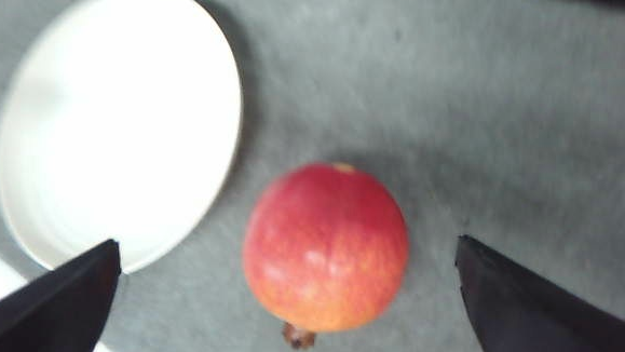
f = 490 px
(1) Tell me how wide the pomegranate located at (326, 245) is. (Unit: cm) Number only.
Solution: 7.5
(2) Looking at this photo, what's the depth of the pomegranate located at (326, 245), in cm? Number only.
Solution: 19.9
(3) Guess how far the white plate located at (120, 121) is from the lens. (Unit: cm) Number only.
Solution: 35.2
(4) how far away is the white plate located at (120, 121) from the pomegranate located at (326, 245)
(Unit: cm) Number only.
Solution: 21.2
